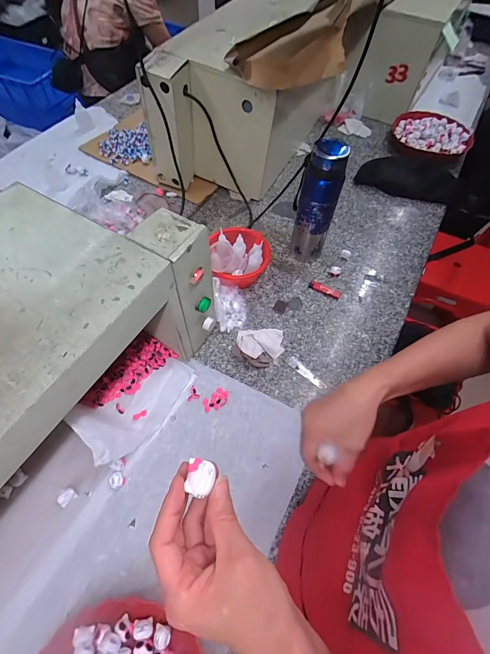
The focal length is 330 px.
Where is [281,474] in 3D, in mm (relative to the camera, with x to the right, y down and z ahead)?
(64, 257, 576)

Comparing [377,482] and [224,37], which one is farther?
[224,37]

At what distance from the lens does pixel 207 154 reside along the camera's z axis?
861 millimetres

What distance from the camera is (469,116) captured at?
3.923ft

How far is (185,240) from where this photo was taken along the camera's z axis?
45.8 centimetres

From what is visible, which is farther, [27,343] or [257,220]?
[257,220]

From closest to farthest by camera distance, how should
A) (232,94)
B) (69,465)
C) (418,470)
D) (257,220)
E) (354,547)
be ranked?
1. (418,470)
2. (354,547)
3. (69,465)
4. (232,94)
5. (257,220)

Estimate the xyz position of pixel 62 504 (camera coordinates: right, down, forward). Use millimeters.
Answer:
(-284, 276, 513)

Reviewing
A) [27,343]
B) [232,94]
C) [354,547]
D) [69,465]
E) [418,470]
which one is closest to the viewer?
[418,470]

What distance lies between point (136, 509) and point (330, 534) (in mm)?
335

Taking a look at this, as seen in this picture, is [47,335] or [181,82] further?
[181,82]

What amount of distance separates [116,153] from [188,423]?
0.856 metres

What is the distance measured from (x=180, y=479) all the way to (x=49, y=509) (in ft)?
1.385

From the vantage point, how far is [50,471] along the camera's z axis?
54.4 centimetres

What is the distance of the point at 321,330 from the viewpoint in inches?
28.54

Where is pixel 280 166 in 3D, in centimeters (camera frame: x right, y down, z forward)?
(14.8, -68.1, 139.6)

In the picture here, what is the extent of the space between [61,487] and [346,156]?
2.457ft

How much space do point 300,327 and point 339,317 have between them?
9.6cm

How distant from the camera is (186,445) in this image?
1.937 feet

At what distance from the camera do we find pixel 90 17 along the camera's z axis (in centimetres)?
121.0

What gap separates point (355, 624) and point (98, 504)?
428 mm

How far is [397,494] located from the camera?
28.4cm

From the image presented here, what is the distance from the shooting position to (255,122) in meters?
0.758
